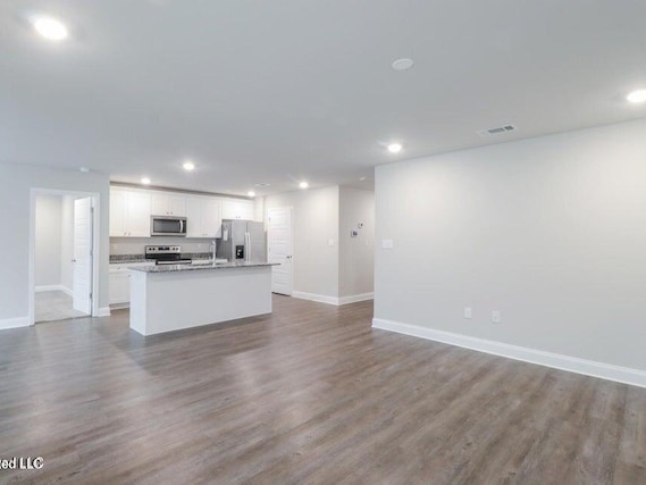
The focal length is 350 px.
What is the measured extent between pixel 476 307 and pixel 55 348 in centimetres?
513

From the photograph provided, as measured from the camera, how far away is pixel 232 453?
2.14 m

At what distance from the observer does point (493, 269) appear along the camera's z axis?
13.9ft

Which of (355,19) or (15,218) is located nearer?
(355,19)

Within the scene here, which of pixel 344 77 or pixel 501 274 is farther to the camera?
pixel 501 274

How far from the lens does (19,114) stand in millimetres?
3068

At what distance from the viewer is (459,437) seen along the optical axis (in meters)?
2.41

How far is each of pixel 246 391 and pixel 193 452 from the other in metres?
0.89

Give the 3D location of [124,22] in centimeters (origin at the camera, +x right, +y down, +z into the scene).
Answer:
(-107, -118, 182)

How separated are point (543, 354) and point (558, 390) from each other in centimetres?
72

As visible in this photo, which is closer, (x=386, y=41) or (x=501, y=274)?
(x=386, y=41)

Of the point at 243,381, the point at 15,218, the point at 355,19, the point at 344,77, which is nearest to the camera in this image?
the point at 355,19

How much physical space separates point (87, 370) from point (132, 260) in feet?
13.5

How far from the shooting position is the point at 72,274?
7631 mm

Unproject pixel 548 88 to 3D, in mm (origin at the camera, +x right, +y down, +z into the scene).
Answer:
(1705, -1170, 2721)

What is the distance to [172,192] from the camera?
7.42 m

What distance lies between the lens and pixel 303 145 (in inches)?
167

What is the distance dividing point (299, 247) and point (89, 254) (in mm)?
4024

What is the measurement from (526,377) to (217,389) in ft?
9.69

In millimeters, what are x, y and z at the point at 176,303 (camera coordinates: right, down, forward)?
(-2090, 871, 4871)

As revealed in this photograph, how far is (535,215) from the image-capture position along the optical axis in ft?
13.0

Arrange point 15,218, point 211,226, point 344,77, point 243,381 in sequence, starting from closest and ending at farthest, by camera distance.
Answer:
point 344,77 → point 243,381 → point 15,218 → point 211,226

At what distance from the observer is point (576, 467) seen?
2.15 meters
